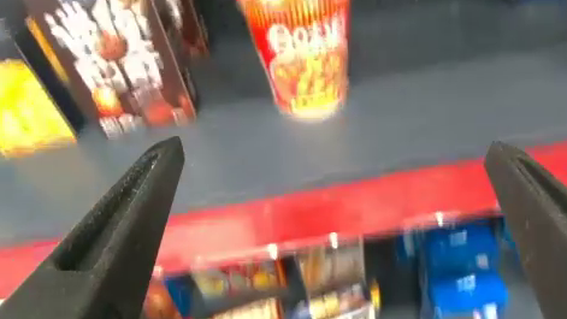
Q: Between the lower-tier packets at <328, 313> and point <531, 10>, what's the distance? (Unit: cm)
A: 42.8 cm
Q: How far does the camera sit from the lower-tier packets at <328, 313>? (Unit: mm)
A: 477 mm
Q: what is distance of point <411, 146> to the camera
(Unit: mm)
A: 300 mm
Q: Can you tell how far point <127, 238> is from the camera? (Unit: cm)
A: 8.6 cm
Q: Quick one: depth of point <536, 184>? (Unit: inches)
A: 3.7 in
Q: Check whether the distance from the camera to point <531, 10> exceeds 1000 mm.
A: no
